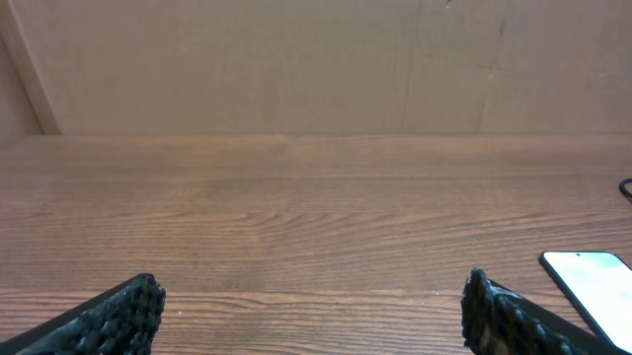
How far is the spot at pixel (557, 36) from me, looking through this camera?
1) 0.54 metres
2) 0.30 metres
1
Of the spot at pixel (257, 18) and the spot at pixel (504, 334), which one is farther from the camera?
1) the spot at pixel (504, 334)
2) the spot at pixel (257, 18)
2
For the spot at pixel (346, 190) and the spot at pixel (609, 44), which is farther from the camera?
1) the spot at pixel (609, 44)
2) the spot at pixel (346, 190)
1
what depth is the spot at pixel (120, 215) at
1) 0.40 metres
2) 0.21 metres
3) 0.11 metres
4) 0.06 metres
1
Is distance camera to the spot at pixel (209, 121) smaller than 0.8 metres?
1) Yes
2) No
1
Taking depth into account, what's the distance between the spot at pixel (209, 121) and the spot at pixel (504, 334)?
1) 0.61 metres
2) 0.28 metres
1
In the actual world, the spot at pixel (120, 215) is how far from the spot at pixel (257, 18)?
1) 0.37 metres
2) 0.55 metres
1
